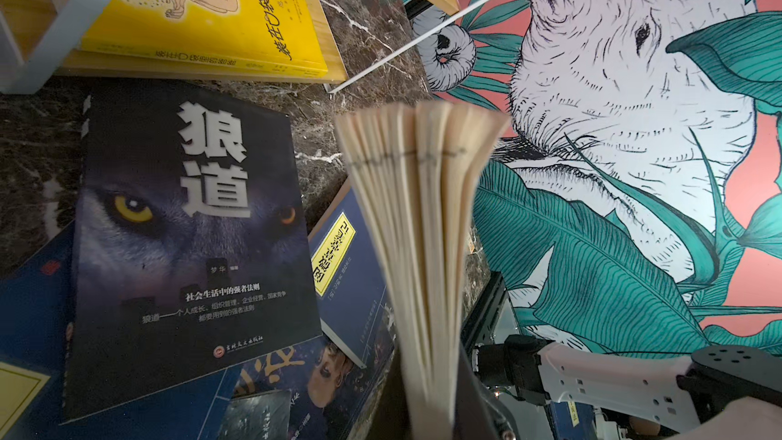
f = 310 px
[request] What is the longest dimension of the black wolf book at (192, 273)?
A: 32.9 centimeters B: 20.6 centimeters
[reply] B: 20.6 centimeters
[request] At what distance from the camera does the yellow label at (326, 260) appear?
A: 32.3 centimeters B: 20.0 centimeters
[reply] A: 32.3 centimeters
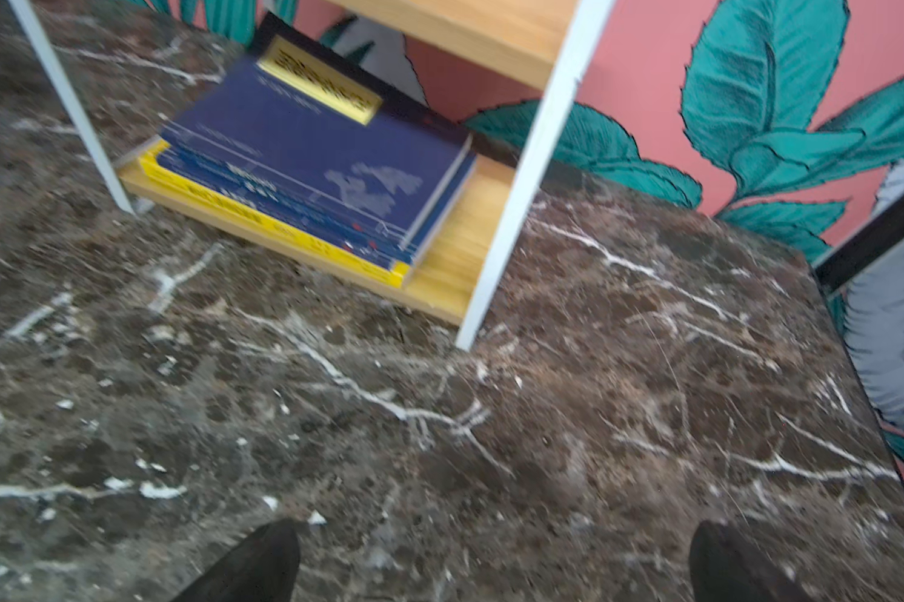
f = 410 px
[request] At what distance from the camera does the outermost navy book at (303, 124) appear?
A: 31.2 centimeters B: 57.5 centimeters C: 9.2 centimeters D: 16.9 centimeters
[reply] A: 31.2 centimeters
